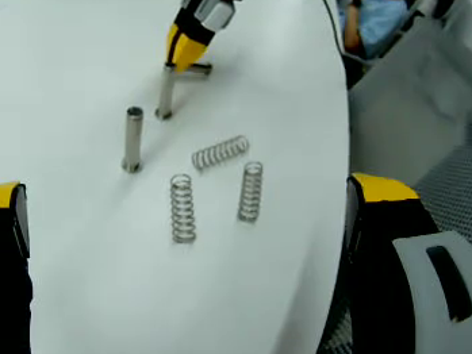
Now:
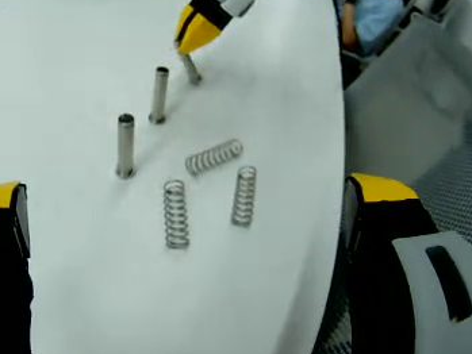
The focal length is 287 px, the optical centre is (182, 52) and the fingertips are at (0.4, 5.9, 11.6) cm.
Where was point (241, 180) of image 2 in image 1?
[247, 176]
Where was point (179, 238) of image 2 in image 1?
[186, 232]
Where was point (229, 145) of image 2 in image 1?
[235, 141]
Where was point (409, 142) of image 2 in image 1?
[412, 141]
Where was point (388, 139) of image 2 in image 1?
[392, 139]
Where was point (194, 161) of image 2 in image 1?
[200, 156]
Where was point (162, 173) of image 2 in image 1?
[169, 168]
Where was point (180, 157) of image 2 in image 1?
[187, 152]
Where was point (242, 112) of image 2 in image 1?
[248, 109]
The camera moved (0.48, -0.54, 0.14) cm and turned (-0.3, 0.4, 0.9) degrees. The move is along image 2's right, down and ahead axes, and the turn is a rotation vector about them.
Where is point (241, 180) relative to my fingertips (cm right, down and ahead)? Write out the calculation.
Match in image 1: (247, 176)
Lens distortion: too large to triangulate
Depth by eye ≈ 21.7 cm
Right of the camera ≈ 4.9 cm
Down from the camera ≈ 10.6 cm
From the fingertips = (right, down, depth) − fingertips = (4.9, 10.6, 21.7) − (0.4, 5.9, 11.6) = (4.5, 4.7, 10.1) cm
If I closed now, would that point be between the fingertips? no
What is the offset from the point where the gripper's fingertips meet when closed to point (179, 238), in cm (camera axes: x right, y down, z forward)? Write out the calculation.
Match in image 1: (186, 232)
Lens distortion: too large to triangulate
Depth by eye ≈ 17.0 cm
Right of the camera ≈ -0.2 cm
Down from the camera ≈ 13.0 cm
From the fingertips = (right, down, depth) − fingertips = (-0.2, 13.0, 17.0) − (0.4, 5.9, 11.6) = (-0.6, 7.1, 5.4) cm
If I closed now, would that point be between the fingertips? no
